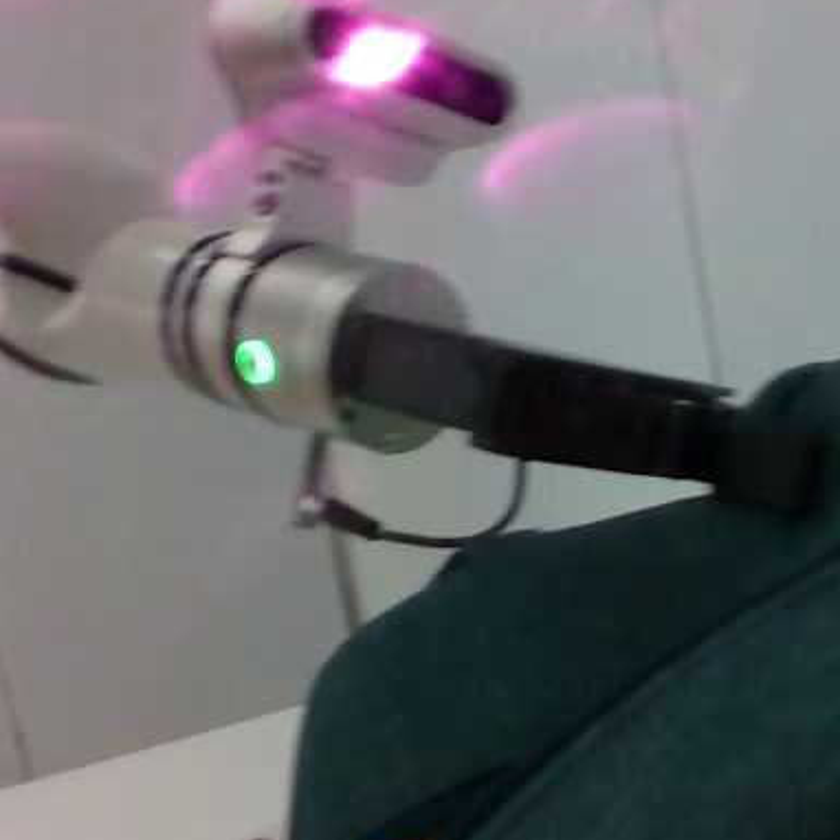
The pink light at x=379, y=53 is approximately 0.016 m in width.
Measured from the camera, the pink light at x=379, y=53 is 0.381 m away.
